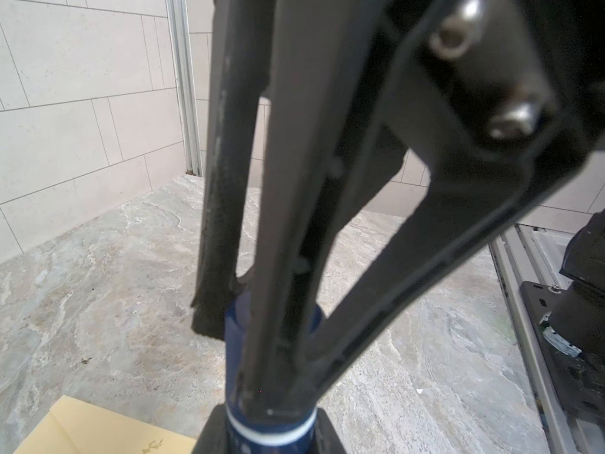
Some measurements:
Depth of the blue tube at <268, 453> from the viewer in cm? 6.8 centimeters
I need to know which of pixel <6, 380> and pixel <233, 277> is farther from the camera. pixel <6, 380>
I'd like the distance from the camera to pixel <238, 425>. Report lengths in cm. 6.9 centimeters
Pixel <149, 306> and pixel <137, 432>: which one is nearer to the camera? pixel <137, 432>
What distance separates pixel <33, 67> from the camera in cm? 43.7 centimeters
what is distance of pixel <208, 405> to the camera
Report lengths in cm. 25.9 centimeters
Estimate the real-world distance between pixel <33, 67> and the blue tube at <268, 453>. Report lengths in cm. 63.9 centimeters
